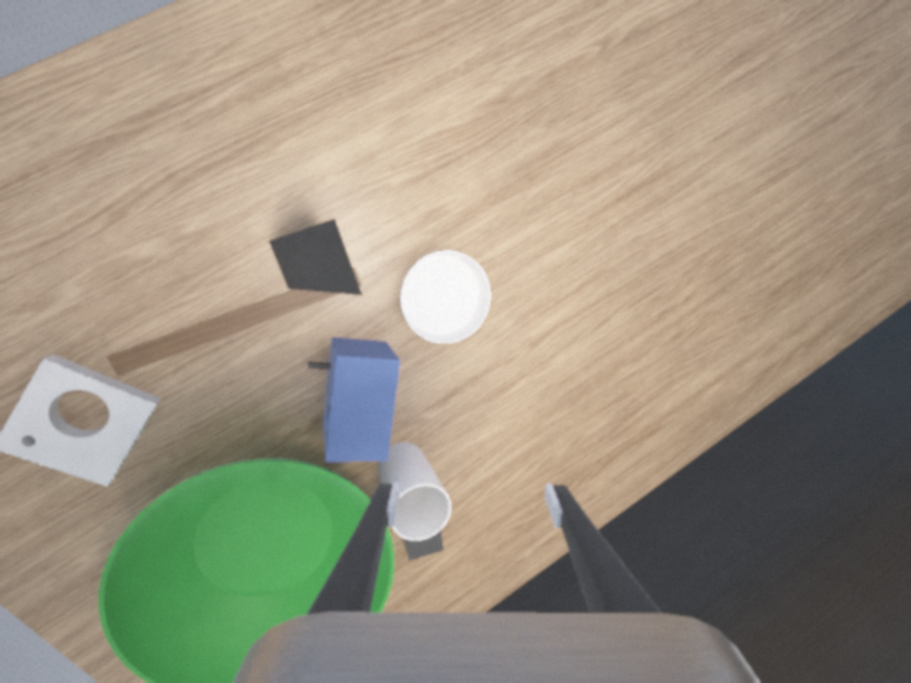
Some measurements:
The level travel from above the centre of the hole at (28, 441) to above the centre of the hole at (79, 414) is 40 mm.
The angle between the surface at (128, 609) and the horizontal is 60°.
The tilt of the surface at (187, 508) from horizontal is 45°.
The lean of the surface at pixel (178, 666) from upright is 26°.
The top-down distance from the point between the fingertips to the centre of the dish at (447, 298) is 76 mm.
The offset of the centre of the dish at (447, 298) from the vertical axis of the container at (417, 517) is 178 mm.
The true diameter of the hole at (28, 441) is 9 mm.
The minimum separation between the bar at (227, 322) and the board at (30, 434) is 5 mm.
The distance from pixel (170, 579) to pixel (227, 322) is 235 mm.
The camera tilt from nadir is 22°.
